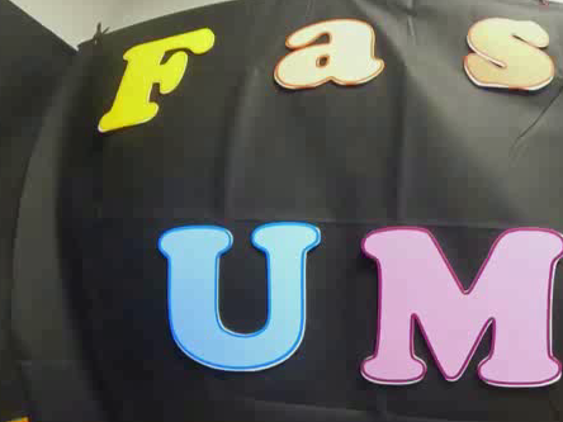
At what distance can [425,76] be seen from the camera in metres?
0.786

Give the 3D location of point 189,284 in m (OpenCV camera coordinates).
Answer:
(-0.187, 0.156, 0.786)

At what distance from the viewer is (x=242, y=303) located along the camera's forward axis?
0.751 metres

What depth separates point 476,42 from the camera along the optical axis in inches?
31.33

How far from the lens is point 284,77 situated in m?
0.901

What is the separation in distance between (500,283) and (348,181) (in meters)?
0.349

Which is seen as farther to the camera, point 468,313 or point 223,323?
point 223,323

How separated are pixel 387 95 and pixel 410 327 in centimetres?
52.6

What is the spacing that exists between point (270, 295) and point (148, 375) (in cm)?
34.7

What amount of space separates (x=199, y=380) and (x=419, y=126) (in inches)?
28.28

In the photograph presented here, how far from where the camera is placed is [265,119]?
2.840 ft

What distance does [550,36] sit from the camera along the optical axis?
74.7 cm

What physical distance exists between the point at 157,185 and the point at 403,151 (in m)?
0.520

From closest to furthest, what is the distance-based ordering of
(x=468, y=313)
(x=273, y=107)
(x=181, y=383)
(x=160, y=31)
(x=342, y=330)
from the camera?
(x=468, y=313)
(x=342, y=330)
(x=181, y=383)
(x=273, y=107)
(x=160, y=31)

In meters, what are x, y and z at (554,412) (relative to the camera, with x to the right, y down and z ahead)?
(0.469, 0.388, 0.503)

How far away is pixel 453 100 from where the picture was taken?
2.458 ft

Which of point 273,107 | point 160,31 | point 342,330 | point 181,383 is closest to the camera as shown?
point 342,330

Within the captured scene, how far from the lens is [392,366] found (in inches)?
24.72

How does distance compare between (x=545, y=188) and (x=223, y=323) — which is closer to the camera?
(x=545, y=188)

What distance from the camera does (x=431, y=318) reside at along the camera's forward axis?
625mm

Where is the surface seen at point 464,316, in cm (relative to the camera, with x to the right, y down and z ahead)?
(30.5, 19.5, 60.6)

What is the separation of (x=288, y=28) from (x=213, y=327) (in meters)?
0.817

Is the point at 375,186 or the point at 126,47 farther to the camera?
the point at 126,47
